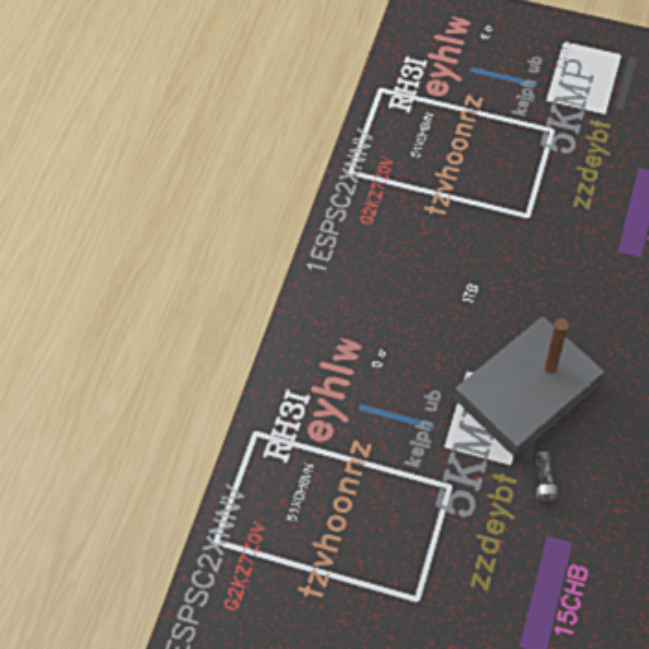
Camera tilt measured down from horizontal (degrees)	60
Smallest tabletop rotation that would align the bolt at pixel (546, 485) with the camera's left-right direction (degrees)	88
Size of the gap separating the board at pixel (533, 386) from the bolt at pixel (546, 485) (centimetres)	1
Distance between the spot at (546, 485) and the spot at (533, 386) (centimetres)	6
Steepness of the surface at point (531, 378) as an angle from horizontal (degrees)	0
